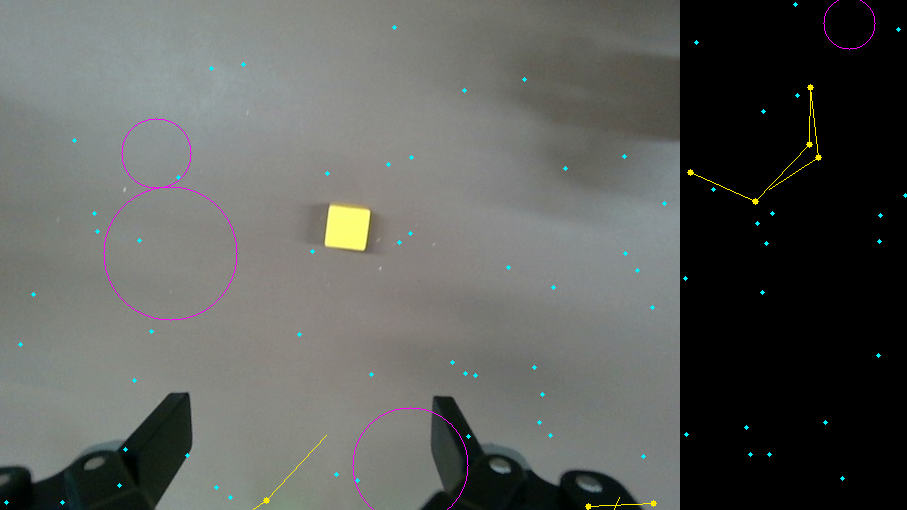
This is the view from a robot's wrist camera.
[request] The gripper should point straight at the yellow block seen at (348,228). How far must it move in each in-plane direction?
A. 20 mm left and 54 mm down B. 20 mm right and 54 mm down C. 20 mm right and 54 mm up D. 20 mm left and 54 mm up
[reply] C
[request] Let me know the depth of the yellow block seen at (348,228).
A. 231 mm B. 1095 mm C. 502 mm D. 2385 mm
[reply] C
